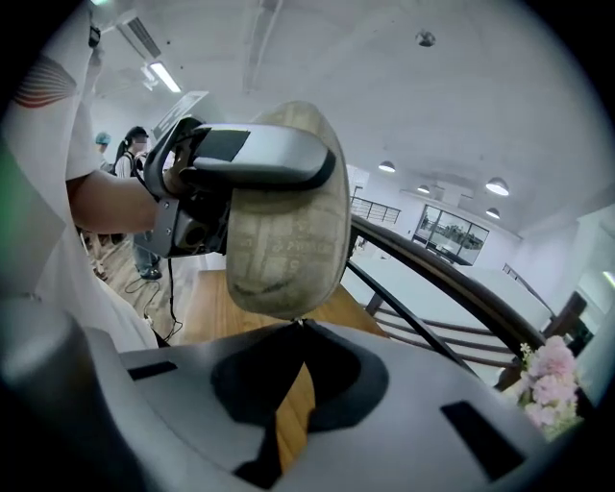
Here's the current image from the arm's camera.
How far is point (250, 315) from where the picture was taken? -> 41.3 centimeters
Estimate the distance from the camera to the case at (288, 231). -> 8.9 centimeters
Find the real distance, not the image one, between the case at (288, 231) and point (262, 171). -> 3.8 centimeters
Checking: how far is point (296, 186) from my camera right now? -> 8.2 centimeters
what is distance between point (243, 260) and point (250, 315) -> 39.7 centimeters
Estimate the camera's range to point (262, 171). -> 7.4 centimeters
depth from camera for point (285, 222) -> 8.9 centimeters
distance point (296, 186) and point (317, 274) -> 5.6 centimeters
